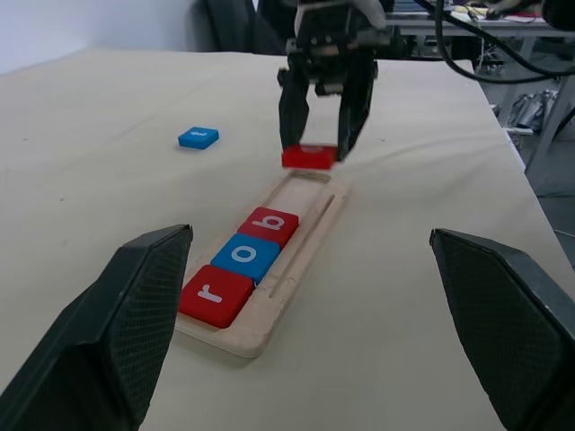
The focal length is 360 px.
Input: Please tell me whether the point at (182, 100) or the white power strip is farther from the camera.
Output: no white power strip in this image
